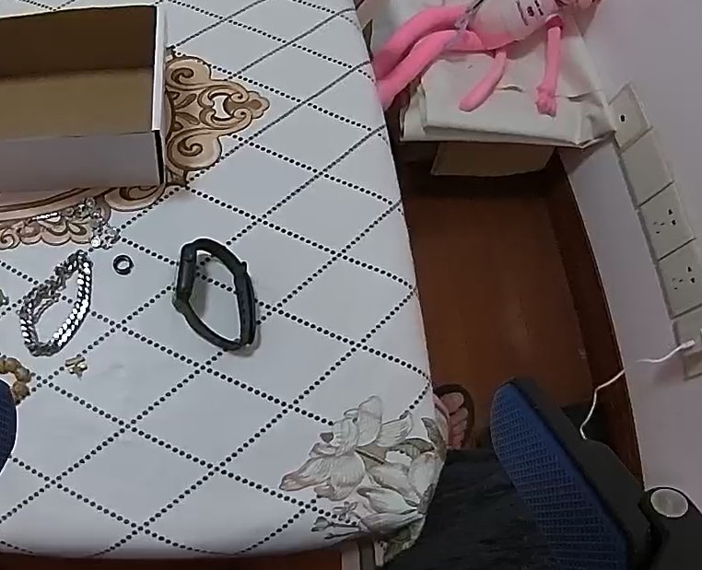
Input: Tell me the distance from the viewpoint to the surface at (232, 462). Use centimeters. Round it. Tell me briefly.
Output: The surface at (232, 462) lies at roughly 35 centimeters from the camera.
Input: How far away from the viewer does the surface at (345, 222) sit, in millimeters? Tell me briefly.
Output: In this image, the depth of the surface at (345, 222) is roughly 427 millimeters.
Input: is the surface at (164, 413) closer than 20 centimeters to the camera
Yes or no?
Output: No.
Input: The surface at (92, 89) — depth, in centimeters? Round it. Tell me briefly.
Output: The surface at (92, 89) appears at a camera distance of 41 centimeters.
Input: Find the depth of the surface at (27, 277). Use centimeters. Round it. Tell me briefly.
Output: Looking through the camera, the surface at (27, 277) is about 35 centimeters away.
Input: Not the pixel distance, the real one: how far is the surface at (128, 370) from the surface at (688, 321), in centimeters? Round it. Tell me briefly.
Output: A string stretched from the surface at (128, 370) to the surface at (688, 321) would measure 74 centimeters.
